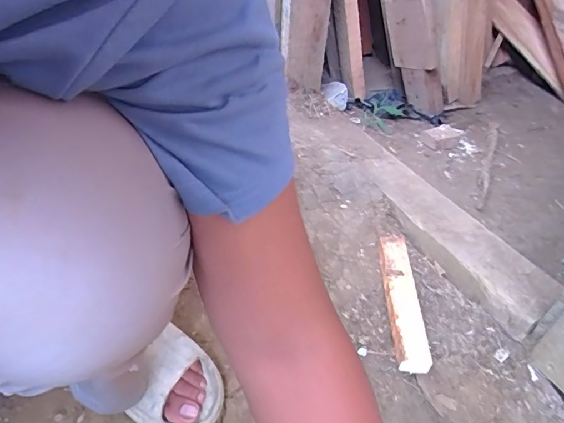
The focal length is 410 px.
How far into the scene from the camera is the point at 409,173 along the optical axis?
97.0cm

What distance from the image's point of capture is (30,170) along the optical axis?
0.156 m

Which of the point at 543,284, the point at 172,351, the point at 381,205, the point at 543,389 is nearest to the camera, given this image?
the point at 172,351

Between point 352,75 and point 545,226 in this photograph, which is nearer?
point 545,226

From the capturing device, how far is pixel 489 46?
6.289 feet

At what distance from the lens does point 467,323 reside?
703 mm

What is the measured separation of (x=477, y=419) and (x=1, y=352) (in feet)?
1.987

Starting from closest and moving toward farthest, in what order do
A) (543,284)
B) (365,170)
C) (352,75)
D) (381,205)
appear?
(543,284) → (381,205) → (365,170) → (352,75)

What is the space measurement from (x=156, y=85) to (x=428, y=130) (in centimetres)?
122.2

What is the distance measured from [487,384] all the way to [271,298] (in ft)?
1.567

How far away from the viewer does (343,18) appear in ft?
4.288

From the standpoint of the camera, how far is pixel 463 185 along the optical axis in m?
1.116

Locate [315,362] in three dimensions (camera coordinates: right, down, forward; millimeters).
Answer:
(24, 111, 300)

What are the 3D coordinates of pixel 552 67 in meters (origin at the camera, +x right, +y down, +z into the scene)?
(1.100, -0.586, 1.685)

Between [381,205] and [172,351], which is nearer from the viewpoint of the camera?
[172,351]

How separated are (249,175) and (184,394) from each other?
41.1 cm

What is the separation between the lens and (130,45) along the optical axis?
0.539 feet

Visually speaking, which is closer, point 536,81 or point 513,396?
point 513,396

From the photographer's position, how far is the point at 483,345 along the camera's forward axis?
671 mm

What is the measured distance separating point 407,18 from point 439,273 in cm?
83.1

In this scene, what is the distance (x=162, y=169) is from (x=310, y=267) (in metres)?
0.149

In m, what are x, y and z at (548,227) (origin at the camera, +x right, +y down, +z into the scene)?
(0.654, 0.039, 1.019)

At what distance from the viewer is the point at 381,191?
0.907 metres
